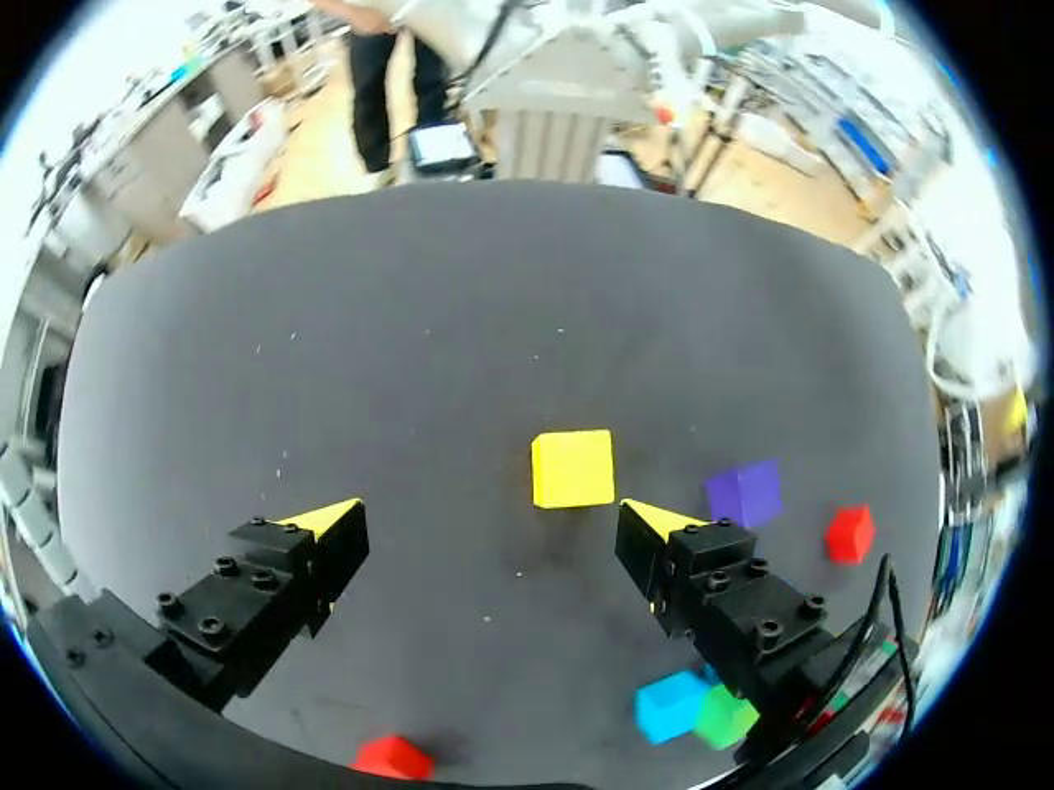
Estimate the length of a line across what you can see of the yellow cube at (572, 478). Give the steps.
Actual size ~ 3.0 cm
Edge pixels: (570, 431), (574, 505)
Size in the image = sqrt((574 - 570)**2 + (505 - 431)**2) = 74 px
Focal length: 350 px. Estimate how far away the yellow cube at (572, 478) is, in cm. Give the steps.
Depth = focal length * actual size / size in the image = 350 * 3.0 / 74 = 14.2 cm
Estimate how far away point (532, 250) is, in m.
0.202
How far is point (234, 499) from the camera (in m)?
0.145
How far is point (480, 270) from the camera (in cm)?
19.5
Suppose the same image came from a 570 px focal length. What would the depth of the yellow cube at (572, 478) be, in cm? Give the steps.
Depth = focal length * actual size / size in the image = 570 * 3.0 / 74 = 23.1 cm
